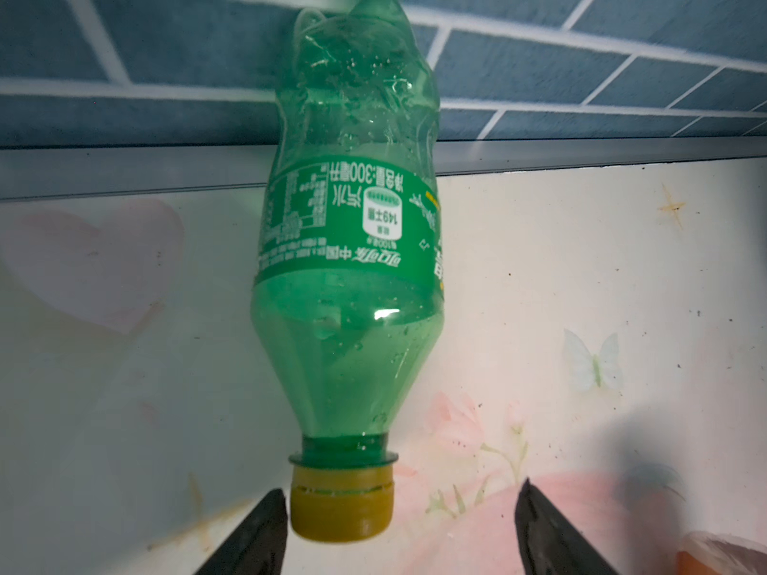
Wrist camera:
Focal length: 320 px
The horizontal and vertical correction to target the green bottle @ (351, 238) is 1.2 centimetres to the left and 6.7 centimetres up.
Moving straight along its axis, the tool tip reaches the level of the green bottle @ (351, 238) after 2.0 centimetres.
